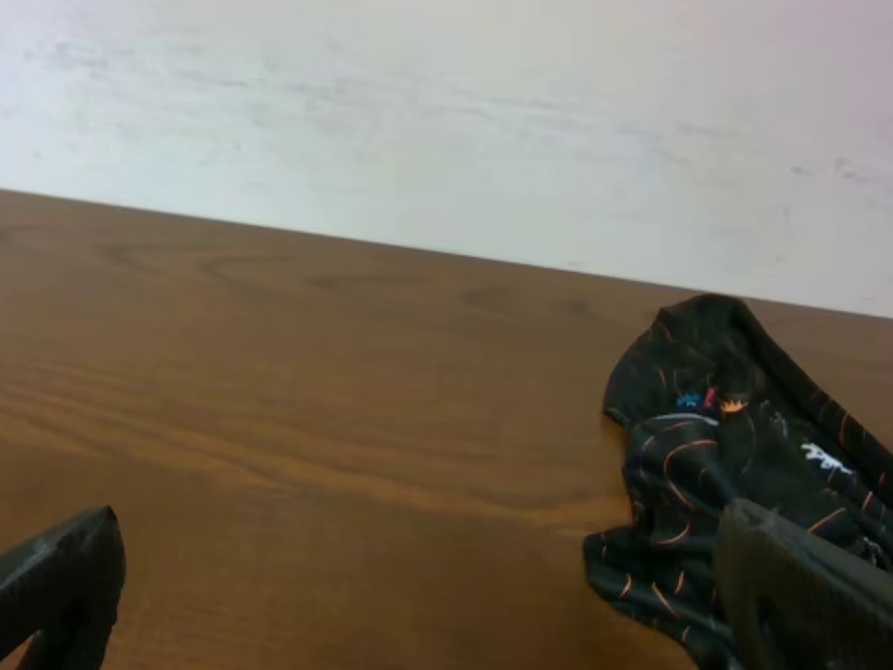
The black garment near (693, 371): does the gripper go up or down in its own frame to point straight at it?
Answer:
In the tool frame, pointing straight at the black garment near (693, 371) requires the gripper to move down.
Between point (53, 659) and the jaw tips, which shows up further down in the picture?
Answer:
Point (53, 659) is further down in the picture.
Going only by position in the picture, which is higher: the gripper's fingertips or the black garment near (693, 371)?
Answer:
The black garment near (693, 371) is higher in the picture.
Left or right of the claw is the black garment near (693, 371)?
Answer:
I'm going with right.
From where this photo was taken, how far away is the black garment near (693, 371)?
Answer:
The camera is 415 mm from the black garment near (693, 371).
